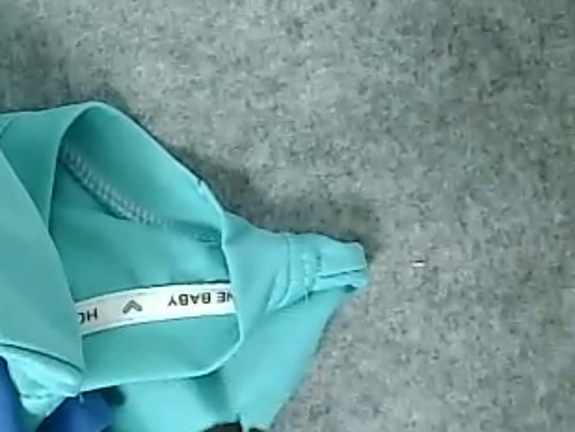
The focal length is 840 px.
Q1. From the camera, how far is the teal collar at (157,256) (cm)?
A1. The depth is 24.3cm.

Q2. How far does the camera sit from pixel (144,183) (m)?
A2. It's 0.258m away.

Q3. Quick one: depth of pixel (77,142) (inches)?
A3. It's 10.2in away.

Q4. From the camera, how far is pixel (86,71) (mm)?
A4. It's about 267mm away.

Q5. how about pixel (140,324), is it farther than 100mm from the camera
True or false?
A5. true

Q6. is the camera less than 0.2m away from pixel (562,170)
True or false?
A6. false

